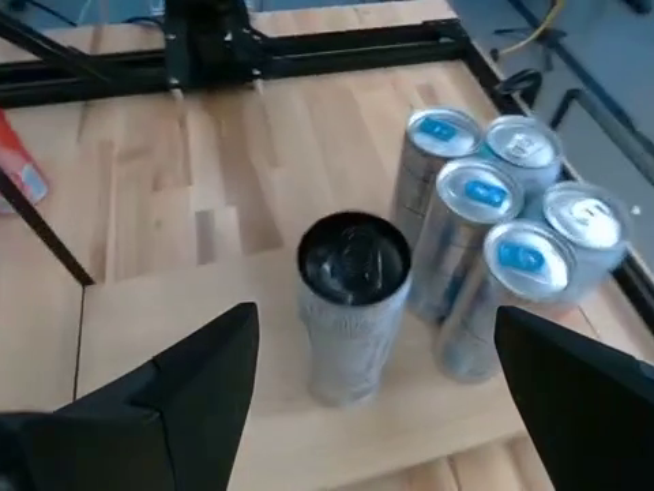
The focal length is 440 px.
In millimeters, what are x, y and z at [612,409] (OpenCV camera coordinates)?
(44, 25, 65)

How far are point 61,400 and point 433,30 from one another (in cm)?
66.6

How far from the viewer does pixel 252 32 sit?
614mm

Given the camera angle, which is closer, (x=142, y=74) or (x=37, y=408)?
(x=37, y=408)

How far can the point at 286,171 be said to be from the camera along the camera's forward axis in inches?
20.42

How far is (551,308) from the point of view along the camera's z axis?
0.231 meters

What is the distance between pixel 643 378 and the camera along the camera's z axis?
66mm

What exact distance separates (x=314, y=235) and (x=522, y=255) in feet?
0.384

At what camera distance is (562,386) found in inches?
3.05

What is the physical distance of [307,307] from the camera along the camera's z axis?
0.700 ft

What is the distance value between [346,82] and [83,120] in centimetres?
34.6

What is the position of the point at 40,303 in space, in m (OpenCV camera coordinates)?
(-0.263, 0.053, 0.415)

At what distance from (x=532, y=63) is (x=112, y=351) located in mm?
2383

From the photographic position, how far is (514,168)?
0.967ft

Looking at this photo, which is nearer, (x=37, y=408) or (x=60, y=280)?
(x=37, y=408)

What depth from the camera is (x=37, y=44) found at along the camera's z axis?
1.721 ft

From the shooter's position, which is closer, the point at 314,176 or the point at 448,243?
the point at 448,243
